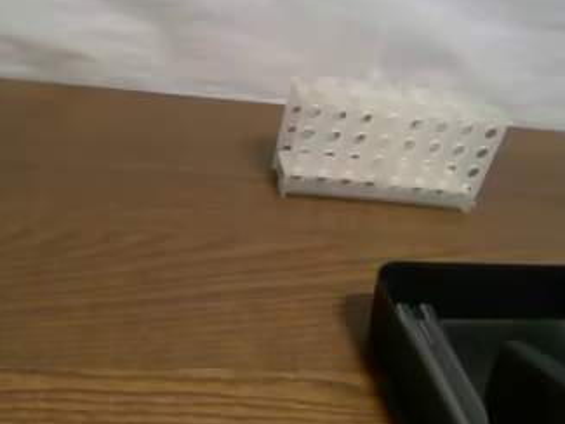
For the white rack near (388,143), what's the left/right correction for the gripper?
13.1 cm to the right.

how far ahead of the gripper tips is the white rack along its axis
38.6 cm.

